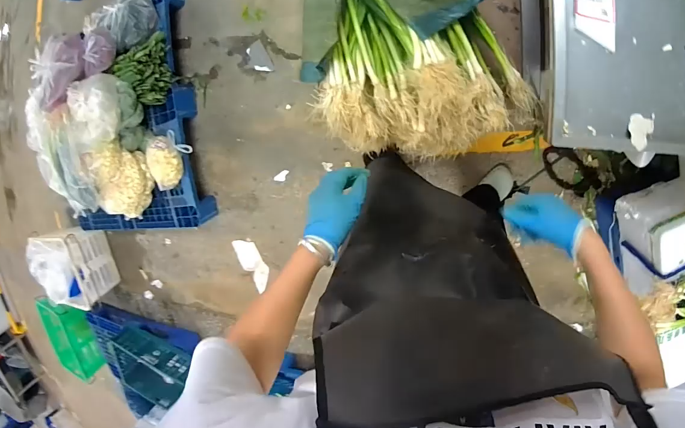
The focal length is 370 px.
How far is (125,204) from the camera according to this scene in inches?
56.67

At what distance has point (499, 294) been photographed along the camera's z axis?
1.634 feet

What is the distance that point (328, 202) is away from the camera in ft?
1.666

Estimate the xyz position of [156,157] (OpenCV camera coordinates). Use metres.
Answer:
(-0.778, -0.212, 1.387)

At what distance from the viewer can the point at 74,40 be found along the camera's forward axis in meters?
1.155

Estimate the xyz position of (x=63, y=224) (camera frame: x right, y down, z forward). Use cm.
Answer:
(-211.6, 14.2, 220.2)

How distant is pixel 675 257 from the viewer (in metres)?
0.599

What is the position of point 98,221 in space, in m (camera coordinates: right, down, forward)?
(-1.377, 0.077, 1.750)

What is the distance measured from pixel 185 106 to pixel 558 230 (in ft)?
4.904

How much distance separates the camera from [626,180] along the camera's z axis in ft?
3.565

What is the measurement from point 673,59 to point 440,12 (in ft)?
1.375

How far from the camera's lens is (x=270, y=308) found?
435mm

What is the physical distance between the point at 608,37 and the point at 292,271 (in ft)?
1.888

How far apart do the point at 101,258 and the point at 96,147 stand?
1.071 metres

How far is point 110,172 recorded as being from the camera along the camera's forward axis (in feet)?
4.513

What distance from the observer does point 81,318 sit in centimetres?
200.8
